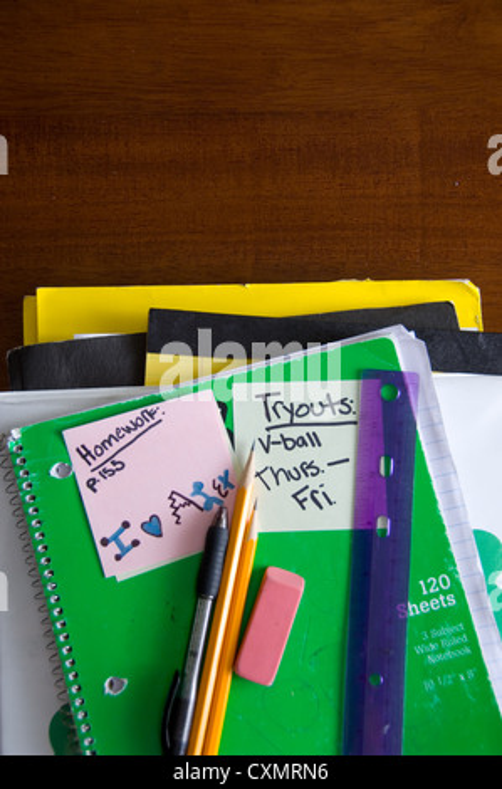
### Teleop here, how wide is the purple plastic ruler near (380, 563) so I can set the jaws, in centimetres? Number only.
2.7

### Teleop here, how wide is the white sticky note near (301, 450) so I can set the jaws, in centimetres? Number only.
7.6

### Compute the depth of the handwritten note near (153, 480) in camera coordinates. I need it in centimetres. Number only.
56.7

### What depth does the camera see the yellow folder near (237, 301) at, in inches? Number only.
24.3

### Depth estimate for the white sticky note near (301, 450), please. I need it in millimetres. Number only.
573

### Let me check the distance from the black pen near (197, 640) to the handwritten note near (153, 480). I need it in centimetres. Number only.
8.2

